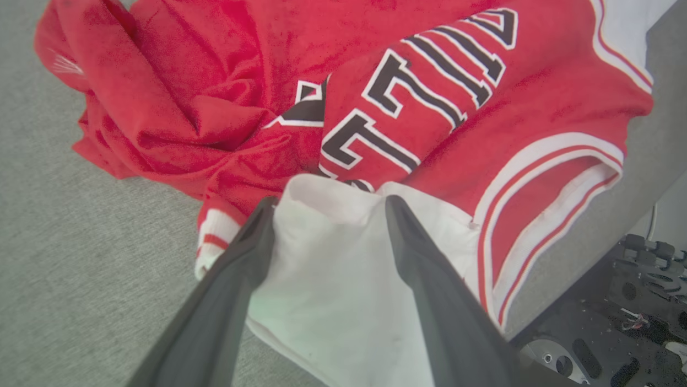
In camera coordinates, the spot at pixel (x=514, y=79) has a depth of 15.3 cm.
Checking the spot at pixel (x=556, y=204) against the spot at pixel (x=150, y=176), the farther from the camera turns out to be the spot at pixel (x=556, y=204).
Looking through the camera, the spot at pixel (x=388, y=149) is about 13.1 cm away.
